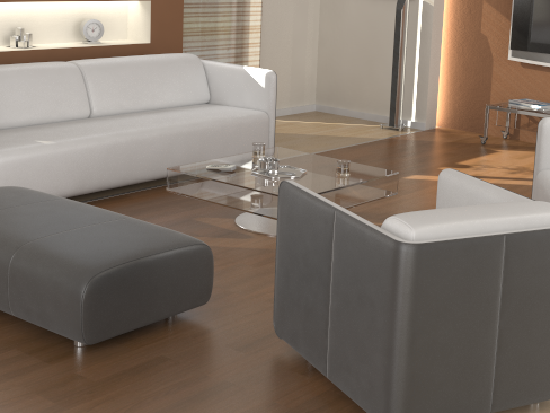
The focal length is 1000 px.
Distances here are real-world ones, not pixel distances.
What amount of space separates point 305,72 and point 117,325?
221 inches

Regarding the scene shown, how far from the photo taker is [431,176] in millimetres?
6819

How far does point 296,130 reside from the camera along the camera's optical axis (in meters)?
8.30

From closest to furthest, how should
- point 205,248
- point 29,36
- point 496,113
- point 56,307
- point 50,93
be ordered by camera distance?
point 56,307 < point 205,248 < point 50,93 < point 29,36 < point 496,113

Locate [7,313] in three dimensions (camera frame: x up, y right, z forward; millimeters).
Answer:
(-403, -1021, 4029)

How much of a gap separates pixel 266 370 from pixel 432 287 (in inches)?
35.3

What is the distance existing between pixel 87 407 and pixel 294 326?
30.7 inches

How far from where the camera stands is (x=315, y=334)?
3.57m

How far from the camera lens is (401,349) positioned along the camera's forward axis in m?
3.07

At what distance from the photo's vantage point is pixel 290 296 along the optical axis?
374 cm

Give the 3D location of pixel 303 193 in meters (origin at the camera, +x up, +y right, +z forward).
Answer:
(0.05, 0.10, 3.58)

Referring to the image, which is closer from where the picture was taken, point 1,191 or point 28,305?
point 28,305

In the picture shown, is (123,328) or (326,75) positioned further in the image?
(326,75)

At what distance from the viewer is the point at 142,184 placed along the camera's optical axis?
6.33 meters

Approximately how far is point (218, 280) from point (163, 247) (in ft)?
2.34

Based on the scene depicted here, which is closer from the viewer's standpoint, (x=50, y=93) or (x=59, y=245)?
(x=59, y=245)

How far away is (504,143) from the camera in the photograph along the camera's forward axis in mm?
8073

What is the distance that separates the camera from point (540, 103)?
7801 millimetres

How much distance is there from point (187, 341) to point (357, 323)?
3.02 feet

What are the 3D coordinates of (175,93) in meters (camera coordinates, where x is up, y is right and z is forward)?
(0.78, -0.68, 6.94)

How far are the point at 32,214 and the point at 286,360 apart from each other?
4.23ft

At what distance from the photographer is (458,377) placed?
317 cm

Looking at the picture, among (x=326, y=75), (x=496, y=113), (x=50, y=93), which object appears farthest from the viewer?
(x=326, y=75)
